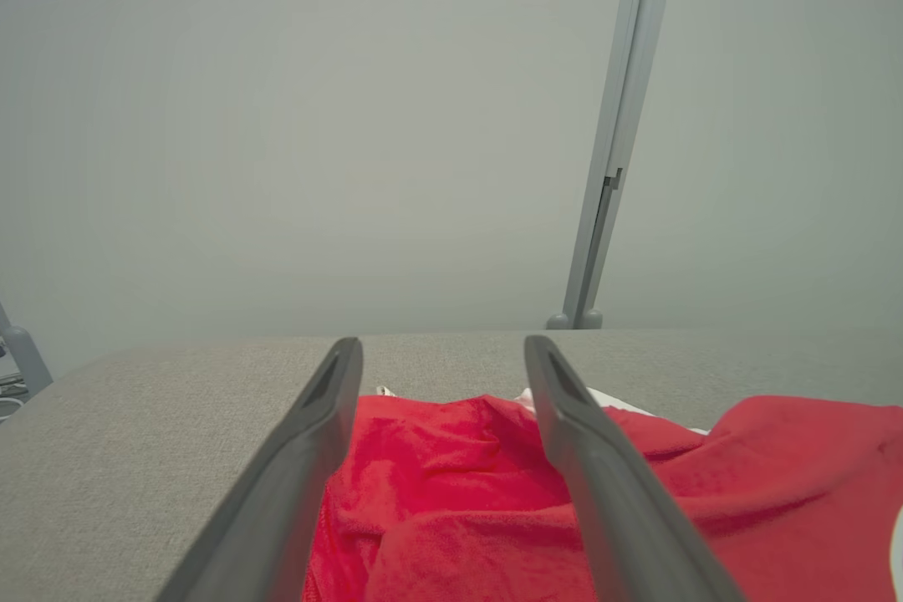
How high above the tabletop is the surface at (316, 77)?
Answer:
26.5 centimetres
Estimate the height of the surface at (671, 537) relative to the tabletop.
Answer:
15.8 centimetres
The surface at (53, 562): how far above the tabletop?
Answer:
0.0 centimetres
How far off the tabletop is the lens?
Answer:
21.0 centimetres
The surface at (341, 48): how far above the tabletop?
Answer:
30.1 centimetres
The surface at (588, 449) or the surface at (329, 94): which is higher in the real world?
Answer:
the surface at (329, 94)
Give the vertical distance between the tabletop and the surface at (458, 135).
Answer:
19.3 centimetres
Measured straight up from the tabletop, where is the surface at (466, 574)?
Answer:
4.2 centimetres
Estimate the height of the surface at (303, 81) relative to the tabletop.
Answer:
26.0 centimetres
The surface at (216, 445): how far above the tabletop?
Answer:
0.0 centimetres
